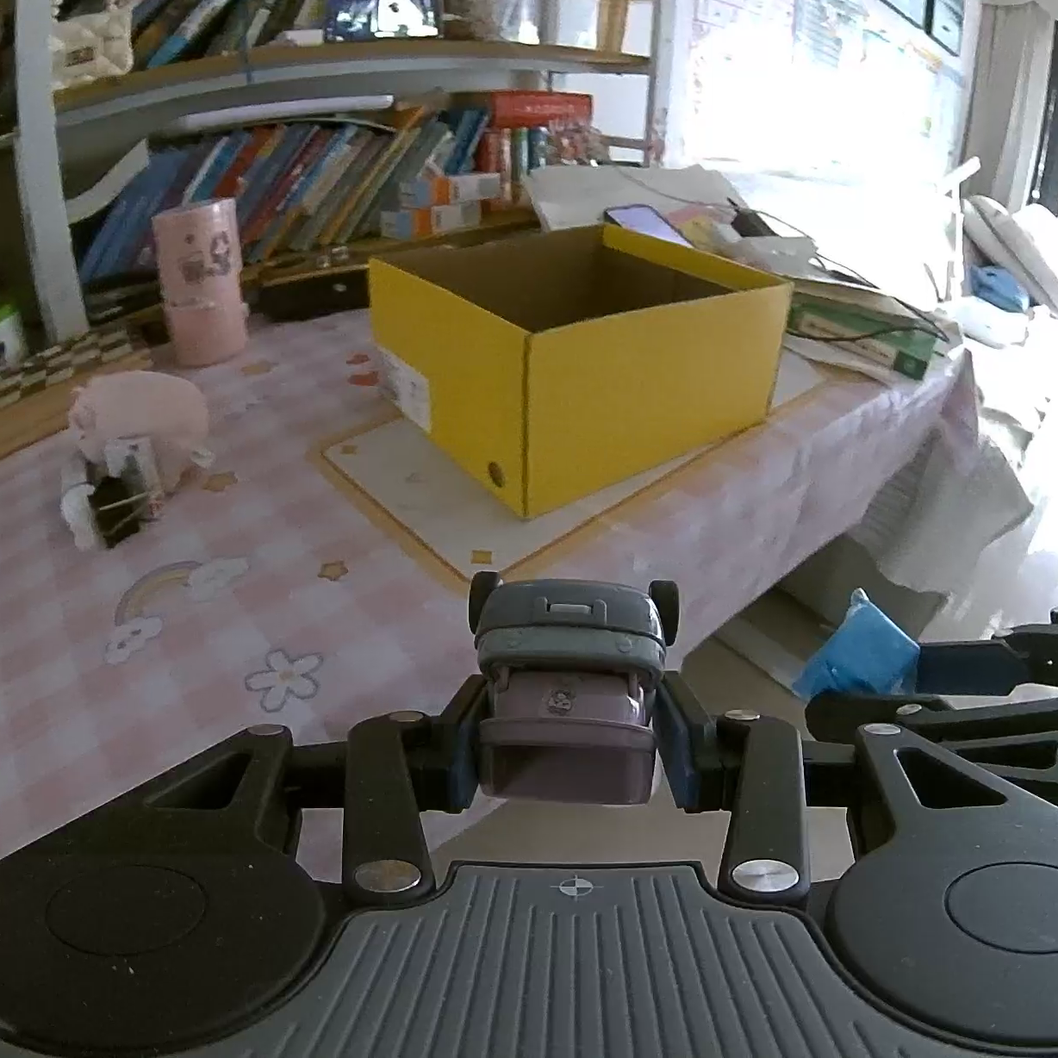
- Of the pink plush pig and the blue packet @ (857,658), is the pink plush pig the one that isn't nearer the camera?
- yes
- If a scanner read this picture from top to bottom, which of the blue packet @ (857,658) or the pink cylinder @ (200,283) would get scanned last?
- the blue packet
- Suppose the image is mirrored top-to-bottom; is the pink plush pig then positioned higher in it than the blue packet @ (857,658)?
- no
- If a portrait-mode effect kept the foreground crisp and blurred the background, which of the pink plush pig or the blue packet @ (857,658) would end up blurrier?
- the pink plush pig
